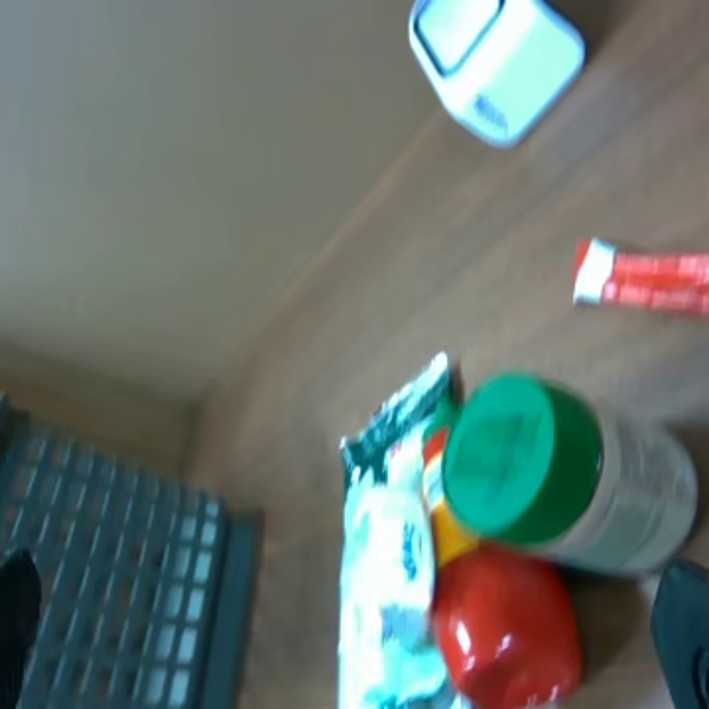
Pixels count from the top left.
> How much more must the gripper move forward for its fingers to be level with the jar lid at (524, 442)?
Roughly 129 mm.
> If you want to line up with the cylindrical container at (570, 479), is it a left or a right move?
Pretty sure it's right.
> How far ahead, along the approach direction, is the cylindrical container at (570, 479) from the gripper fingers?
Around 114 mm forward.
> How should I move, left or right, to get my gripper in line with the jar lid at (524, 442)?
The jar lid at (524, 442)? right.
